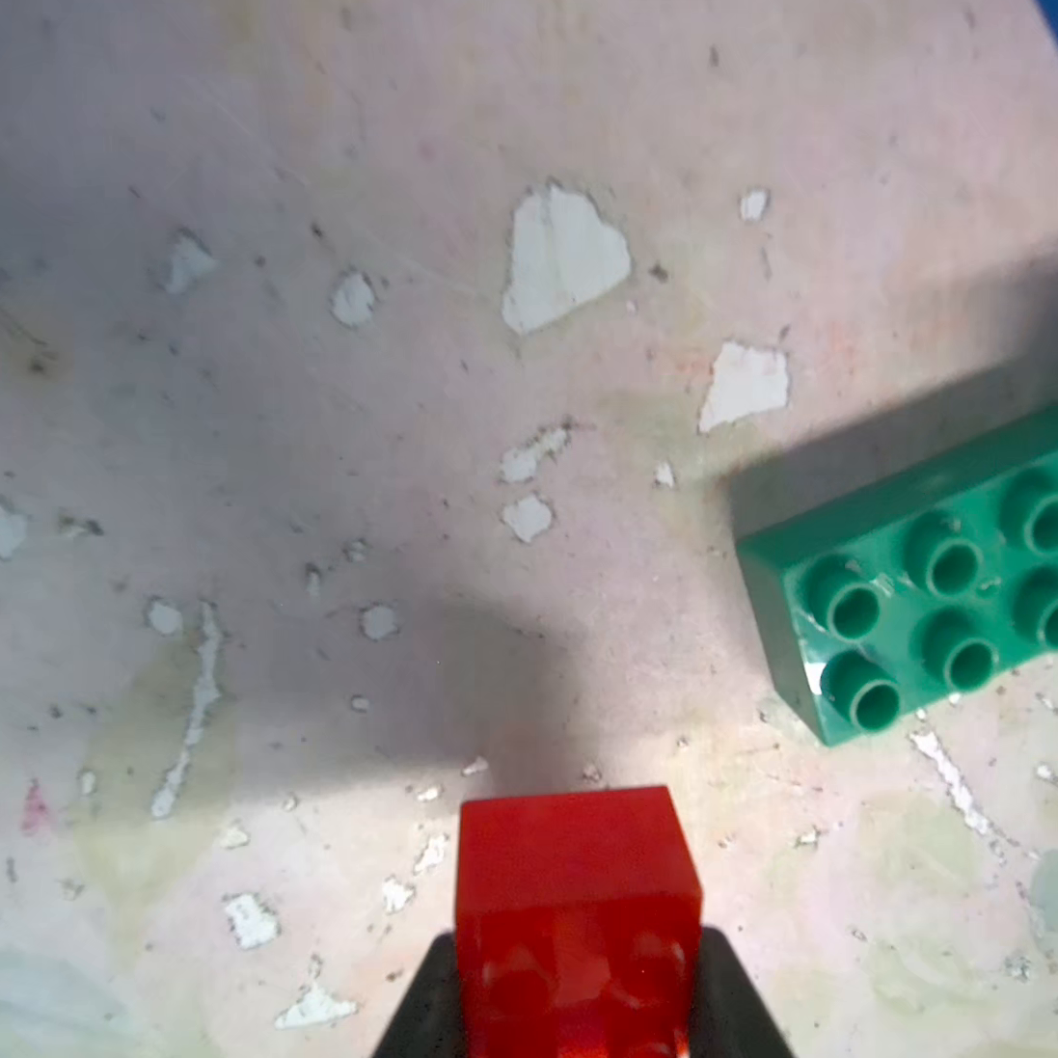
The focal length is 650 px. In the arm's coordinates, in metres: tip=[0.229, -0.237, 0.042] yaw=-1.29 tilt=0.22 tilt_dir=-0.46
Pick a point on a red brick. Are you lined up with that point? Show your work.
Red brick: at (575, 883)
Going straight down, the gripper lands at: (578, 938)
Gap right in the image ≈ -0.001 m
Gap up in the image ≈ 0.015 m
Image right, in the arm's axes = (cos(yaw), sin(yaw)) = (cos(-1.29), sin(-1.29)) = (0.277, -0.961)
Image up, in the arm's axes = (-sin(yaw), cos(yaw)) = (0.961, 0.277)
Move = gap right × image right + gap up × image up = -0.001 × (0.277, -0.961) + 0.015 × (0.961, 0.277) = (0.014, 0.005) m
Target = tip + move = (0.229, -0.237) + (0.014, 0.005) = (0.243, -0.232) m
Length of the move = √(0.014² + 0.005²) = 0.015 m
Lined up (within 0.02 m)? 0.015 < 0.02, so yes
